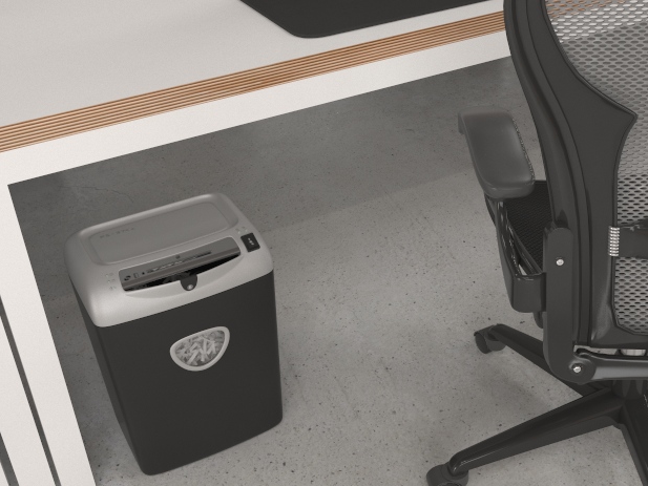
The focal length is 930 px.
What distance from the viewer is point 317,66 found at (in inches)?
63.6

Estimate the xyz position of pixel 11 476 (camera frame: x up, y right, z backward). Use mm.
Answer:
(-459, -614, -1894)

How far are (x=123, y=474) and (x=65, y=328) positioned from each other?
1.82ft

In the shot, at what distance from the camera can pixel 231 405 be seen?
1.84 meters

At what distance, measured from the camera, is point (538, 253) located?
4.97ft

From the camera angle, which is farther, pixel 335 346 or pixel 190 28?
pixel 335 346

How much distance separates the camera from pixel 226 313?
1.72 m

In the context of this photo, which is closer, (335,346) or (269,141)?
(335,346)

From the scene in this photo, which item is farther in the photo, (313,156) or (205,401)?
(313,156)

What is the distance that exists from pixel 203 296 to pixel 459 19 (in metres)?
0.69

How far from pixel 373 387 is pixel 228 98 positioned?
0.76 m

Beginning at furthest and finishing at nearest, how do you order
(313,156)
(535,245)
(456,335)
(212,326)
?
1. (313,156)
2. (456,335)
3. (212,326)
4. (535,245)

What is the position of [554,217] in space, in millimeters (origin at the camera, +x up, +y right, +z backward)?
(36, 329, -1310)

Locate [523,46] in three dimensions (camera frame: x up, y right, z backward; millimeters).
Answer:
(253, 256, -1178)

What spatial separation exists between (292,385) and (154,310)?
1.63ft

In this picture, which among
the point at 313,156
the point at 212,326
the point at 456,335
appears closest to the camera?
the point at 212,326

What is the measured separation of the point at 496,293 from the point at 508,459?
1.86 ft

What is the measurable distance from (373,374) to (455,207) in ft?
2.50

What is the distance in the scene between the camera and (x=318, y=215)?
2675 millimetres

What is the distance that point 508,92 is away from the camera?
3.33 meters

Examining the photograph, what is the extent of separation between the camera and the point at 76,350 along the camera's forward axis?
2.23 m

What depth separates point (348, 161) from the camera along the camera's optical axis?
2.96 m

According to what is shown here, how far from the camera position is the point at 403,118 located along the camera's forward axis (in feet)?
10.5
